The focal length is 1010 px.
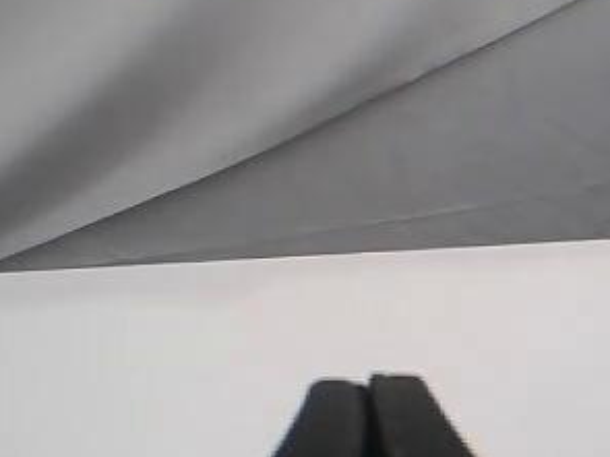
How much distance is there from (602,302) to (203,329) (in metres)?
0.179

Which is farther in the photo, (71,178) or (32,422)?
(71,178)

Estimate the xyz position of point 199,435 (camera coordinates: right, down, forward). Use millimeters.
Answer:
(-42, 82, 408)

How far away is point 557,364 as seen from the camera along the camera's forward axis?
40.5 centimetres

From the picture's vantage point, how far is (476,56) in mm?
701

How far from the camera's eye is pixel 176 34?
0.706 metres

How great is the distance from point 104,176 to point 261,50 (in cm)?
15.8

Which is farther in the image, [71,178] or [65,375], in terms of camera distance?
[71,178]

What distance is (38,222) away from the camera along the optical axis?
0.789 metres

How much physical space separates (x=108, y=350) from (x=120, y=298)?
0.133 feet

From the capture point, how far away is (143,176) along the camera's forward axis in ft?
2.509

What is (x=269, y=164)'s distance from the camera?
75.4 cm

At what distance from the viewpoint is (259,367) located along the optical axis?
440 mm

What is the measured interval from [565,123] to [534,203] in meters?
0.066

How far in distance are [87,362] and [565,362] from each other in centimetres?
20.9

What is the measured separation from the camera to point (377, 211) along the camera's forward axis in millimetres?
763

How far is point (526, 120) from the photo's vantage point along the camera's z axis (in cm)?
72.0

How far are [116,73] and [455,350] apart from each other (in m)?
0.394

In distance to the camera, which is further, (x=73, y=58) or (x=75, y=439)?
(x=73, y=58)

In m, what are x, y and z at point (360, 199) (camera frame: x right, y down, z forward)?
(0.042, -0.022, 0.758)

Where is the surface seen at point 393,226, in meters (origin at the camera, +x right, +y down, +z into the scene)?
(0.068, -0.002, 0.769)
